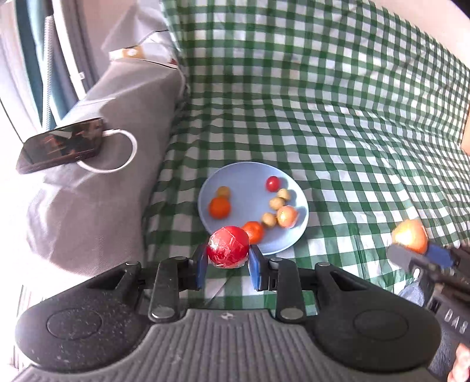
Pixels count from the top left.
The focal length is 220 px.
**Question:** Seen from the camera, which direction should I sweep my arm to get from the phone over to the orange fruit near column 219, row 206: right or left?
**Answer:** right

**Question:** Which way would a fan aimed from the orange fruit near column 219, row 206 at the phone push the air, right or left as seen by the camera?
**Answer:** left

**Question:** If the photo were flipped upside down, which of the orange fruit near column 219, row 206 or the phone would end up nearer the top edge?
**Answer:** the orange fruit

